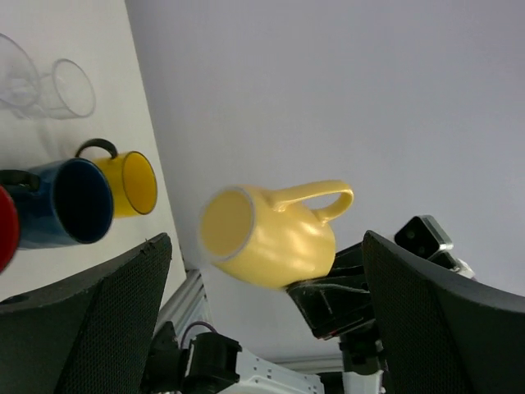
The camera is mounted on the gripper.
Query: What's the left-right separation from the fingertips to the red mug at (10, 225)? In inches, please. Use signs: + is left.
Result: 7.8
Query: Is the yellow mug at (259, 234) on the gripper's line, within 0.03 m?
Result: Nope
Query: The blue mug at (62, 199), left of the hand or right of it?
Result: left
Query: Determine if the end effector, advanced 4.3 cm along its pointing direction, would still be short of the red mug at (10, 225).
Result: Yep
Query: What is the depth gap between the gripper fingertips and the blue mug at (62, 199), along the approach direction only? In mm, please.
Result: 148
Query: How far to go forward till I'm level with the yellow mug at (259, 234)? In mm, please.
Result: 40
